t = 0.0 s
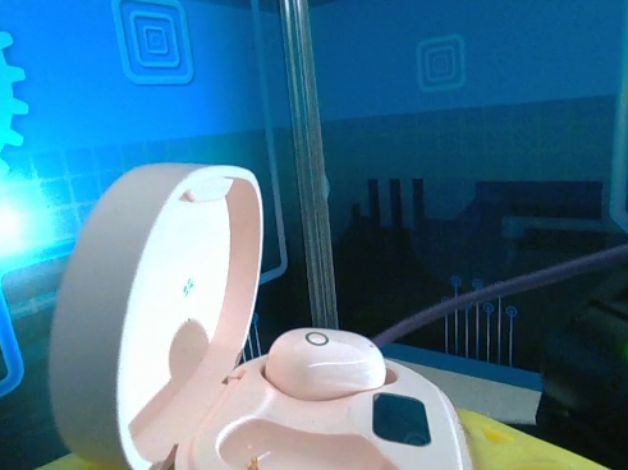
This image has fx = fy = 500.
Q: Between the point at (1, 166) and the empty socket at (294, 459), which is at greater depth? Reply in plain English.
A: As for the point at (1, 166) and the empty socket at (294, 459), the farther away is the point at (1, 166).
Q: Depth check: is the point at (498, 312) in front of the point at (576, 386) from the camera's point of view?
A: No
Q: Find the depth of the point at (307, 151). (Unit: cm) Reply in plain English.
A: Relative to the camera, the point at (307, 151) sits at a depth of 90.6 centimeters.
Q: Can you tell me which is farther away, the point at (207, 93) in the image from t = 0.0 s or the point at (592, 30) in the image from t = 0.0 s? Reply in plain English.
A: Of the point at (207, 93) in the image from t = 0.0 s and the point at (592, 30) in the image from t = 0.0 s, the camera is farther from the point at (207, 93) in the image from t = 0.0 s.
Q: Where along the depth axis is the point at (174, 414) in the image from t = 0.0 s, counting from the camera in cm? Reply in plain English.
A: The camera is separated from the point at (174, 414) in the image from t = 0.0 s by 7.2 centimeters.
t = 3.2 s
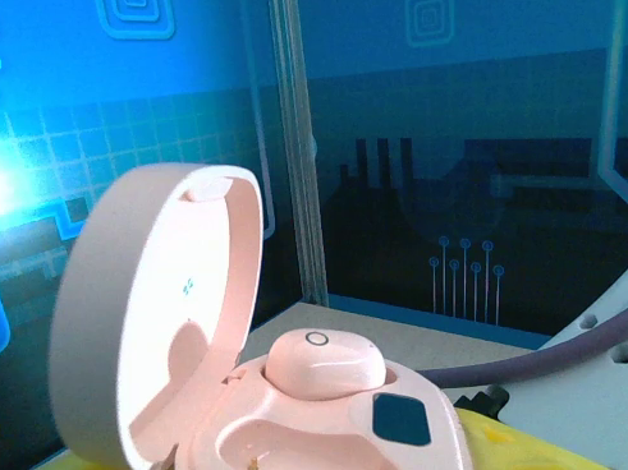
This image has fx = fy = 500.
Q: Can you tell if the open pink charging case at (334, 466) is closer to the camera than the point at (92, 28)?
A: Yes
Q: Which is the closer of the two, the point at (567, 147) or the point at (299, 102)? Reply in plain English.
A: Between the point at (567, 147) and the point at (299, 102), the one that comes first in depth is the point at (567, 147).
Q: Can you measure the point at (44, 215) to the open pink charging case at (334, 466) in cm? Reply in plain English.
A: Between the point at (44, 215) and the open pink charging case at (334, 466), the distance is 61.8 centimeters.
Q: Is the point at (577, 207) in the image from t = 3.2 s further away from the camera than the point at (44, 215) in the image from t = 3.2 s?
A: Yes
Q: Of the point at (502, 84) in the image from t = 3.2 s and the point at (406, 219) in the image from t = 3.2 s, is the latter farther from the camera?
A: Yes
